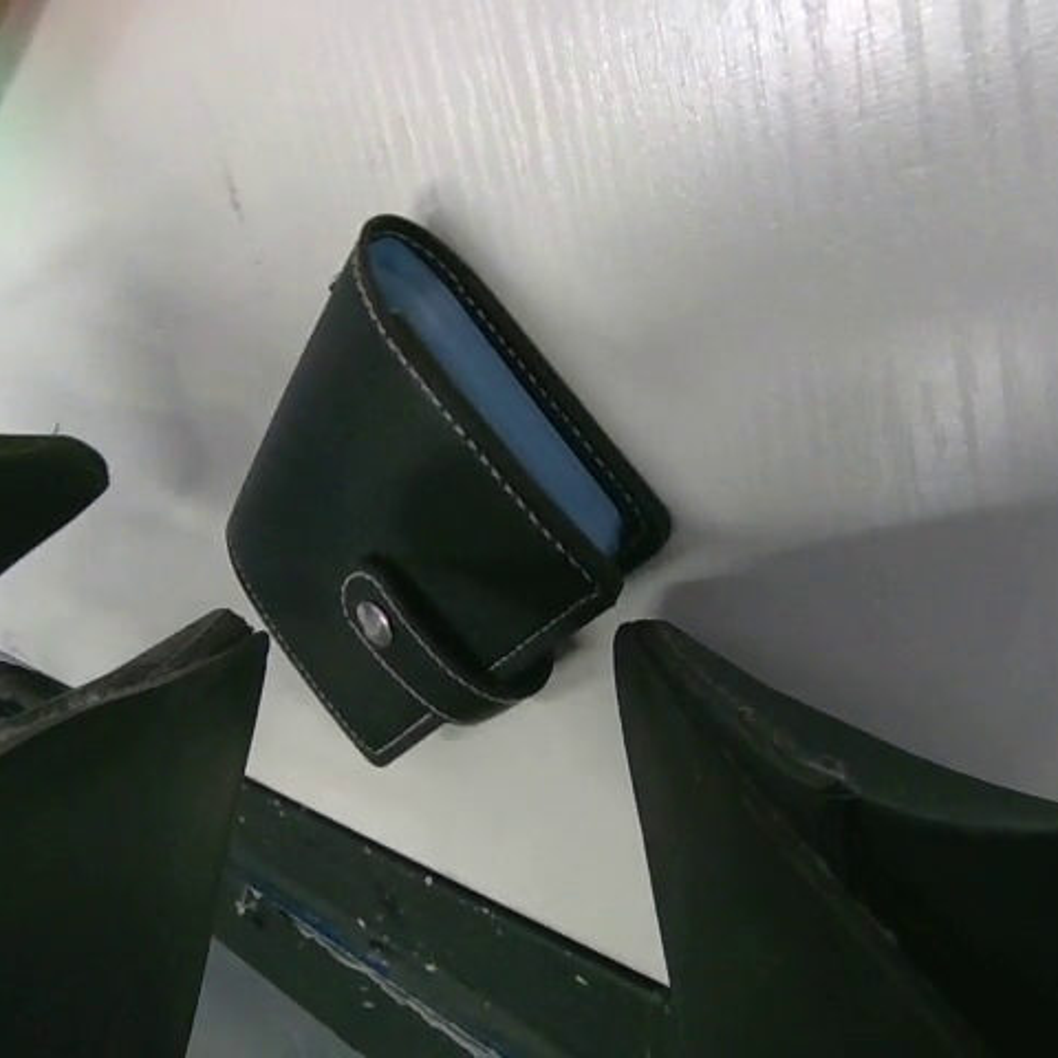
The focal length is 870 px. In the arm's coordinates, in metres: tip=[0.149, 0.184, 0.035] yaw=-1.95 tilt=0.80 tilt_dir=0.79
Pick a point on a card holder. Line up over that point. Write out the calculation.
Card holder: at (439, 516)
Going straight down, the gripper lands at: (477, 614)
Error right in the picture ≈ -0.009 m
Error up in the picture ≈ 0.017 m
Picture right, in the arm's axes = (cos(yaw), sin(yaw)) = (cos(-1.95), sin(-1.95)) = (-0.370, -0.929)
Picture up, in the arm's axes = (-sin(yaw), cos(yaw)) = (0.929, -0.370)
Move = error right × picture right + error up × picture up = -0.009 × (-0.370, -0.929) + 0.017 × (0.929, -0.370) = (0.019, 0.002) m
Target = tip + move = (0.149, 0.184) + (0.019, 0.002) = (0.168, 0.186) m
Length of the move = √(0.019² + 0.002²) = 0.019 m
Lined up before the move (within 0.02 m)? 0.019 < 0.02, so yes
